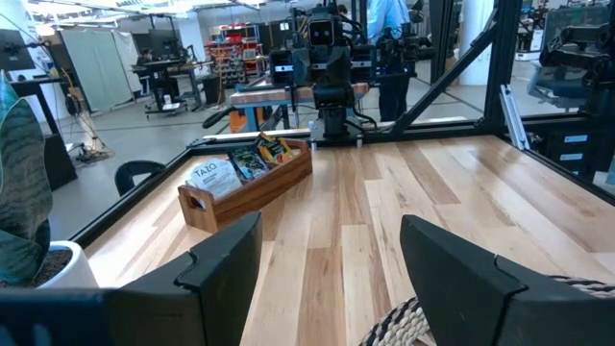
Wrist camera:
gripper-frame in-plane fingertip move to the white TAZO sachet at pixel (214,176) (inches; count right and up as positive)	[-6, -4]
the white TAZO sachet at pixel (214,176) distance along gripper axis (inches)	13
